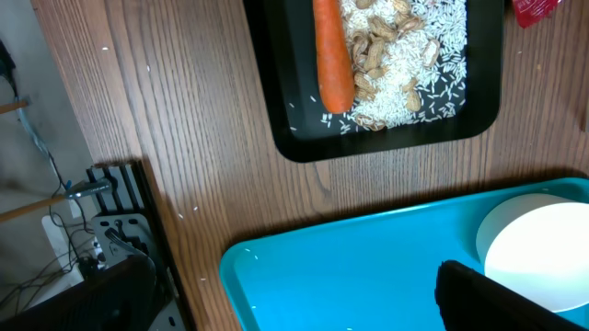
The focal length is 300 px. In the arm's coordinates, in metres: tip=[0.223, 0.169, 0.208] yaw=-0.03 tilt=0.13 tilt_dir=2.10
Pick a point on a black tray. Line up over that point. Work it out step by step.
Black tray: pixel (279, 17)
Spot straight below the gripper: (310, 127)
Gap right in the image ≈ -0.030 m
Gap up in the image ≈ 0.098 m
Image right, in the arm's axes = (cos(yaw), sin(yaw)) = (cos(-0.03), sin(-0.03)) = (1.000, -0.030)
Image up, in the arm's axes = (-sin(yaw), cos(yaw)) = (0.030, 1.000)
Move = gap right × image right + gap up × image up = -0.030 × (1.000, -0.030) + 0.098 × (0.030, 1.000) = (-0.027, 0.099) m
Target = tip + move = (0.223, 0.169) + (-0.027, 0.099) = (0.196, 0.268) m
Length of the move = √((-0.027)² + 0.099²) = 0.103 m
Lined up before the move (within 0.02 m)? 0.103 ≥ 0.02, so no
